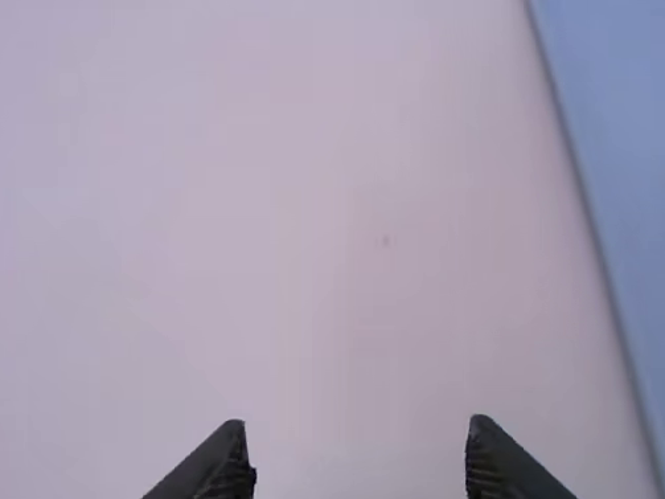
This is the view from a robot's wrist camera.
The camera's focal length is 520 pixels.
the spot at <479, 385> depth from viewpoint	19.5 cm
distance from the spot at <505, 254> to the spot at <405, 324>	5.5 cm
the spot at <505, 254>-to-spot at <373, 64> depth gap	6.4 cm
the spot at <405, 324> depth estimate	20.9 cm
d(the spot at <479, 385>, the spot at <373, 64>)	18.2 cm
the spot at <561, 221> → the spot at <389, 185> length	7.9 cm
